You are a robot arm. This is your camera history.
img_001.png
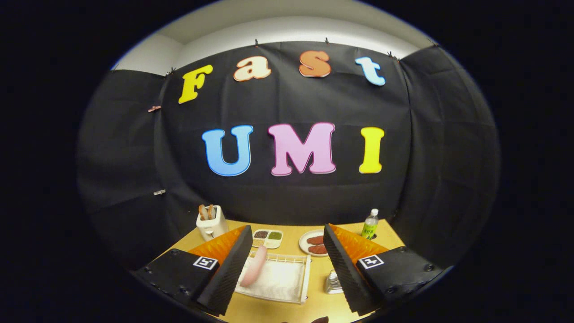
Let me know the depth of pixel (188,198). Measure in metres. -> 0.805
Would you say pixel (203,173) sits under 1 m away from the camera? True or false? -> True.
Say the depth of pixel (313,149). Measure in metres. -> 0.742
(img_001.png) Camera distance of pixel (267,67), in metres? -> 0.666
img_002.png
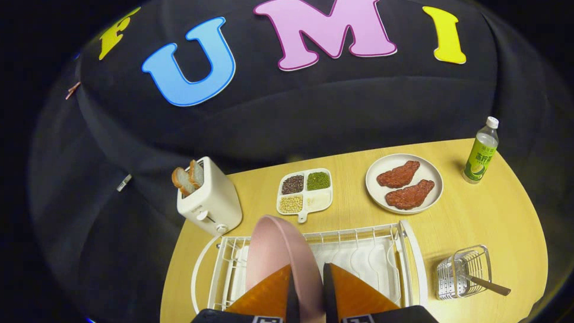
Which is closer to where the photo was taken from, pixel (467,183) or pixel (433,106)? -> pixel (467,183)
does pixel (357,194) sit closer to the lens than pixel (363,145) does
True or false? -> True.
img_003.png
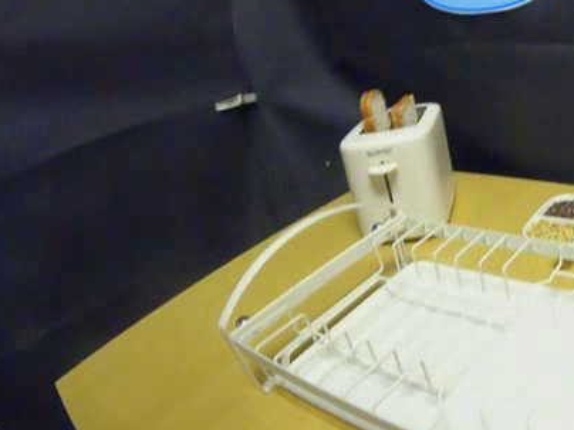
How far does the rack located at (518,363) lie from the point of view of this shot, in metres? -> 0.329
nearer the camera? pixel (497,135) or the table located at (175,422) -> table located at (175,422)
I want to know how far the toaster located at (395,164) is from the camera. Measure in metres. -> 0.537
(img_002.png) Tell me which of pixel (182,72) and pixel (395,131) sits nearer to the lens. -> pixel (182,72)
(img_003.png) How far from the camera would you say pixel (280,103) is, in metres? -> 1.033
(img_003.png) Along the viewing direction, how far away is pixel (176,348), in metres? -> 0.555
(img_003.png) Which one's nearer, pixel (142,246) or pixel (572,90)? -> pixel (572,90)
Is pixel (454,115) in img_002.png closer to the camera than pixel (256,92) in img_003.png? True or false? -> True.
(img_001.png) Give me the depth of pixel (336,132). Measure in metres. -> 0.721
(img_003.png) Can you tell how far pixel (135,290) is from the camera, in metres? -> 1.012
